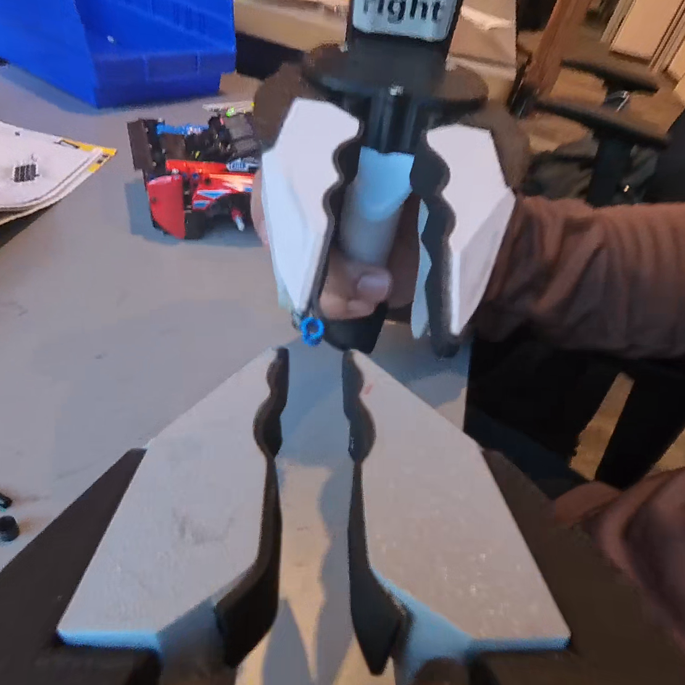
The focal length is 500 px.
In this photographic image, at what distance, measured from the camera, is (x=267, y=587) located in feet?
0.229

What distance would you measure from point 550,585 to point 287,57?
826 millimetres

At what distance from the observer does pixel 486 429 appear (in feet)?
1.431

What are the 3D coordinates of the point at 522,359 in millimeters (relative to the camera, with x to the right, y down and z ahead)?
(331, 39, 945)

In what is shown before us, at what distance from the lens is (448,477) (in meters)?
0.087

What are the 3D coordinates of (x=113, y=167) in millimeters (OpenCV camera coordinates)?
(-209, -154, 462)

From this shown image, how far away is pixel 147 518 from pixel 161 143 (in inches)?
15.43

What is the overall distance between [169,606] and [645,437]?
0.507 meters

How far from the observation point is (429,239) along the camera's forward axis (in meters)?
0.156

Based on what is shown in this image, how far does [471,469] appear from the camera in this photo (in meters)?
0.089

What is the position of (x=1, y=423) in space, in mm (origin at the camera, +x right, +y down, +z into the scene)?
(-165, 40, 228)

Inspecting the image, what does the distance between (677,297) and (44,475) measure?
38.9 centimetres

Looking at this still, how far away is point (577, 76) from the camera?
15.573 feet

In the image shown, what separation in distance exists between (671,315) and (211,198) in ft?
1.085

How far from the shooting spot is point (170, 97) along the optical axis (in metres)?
0.625

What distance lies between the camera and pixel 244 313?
0.337m

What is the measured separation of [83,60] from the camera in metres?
0.526
